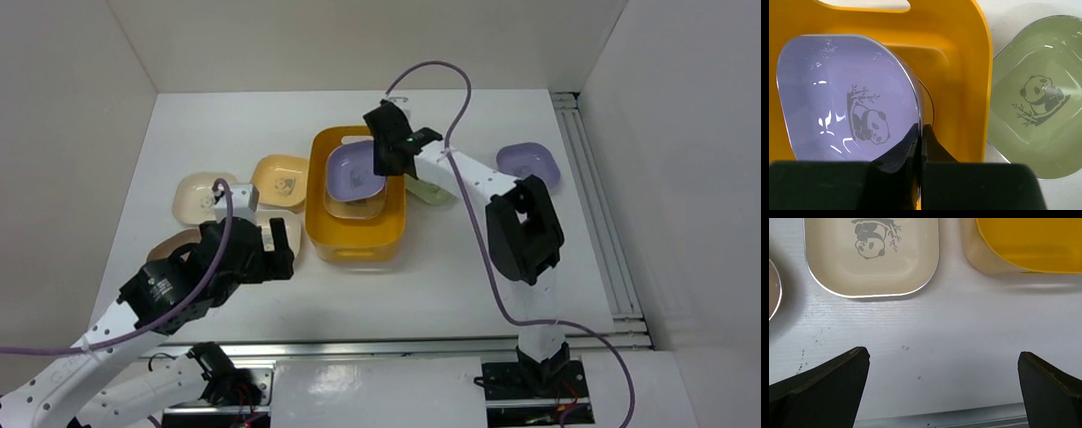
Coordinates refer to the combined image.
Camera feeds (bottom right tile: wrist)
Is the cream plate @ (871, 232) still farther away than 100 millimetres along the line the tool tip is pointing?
Yep
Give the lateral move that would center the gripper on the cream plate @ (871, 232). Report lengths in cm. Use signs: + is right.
-9.4
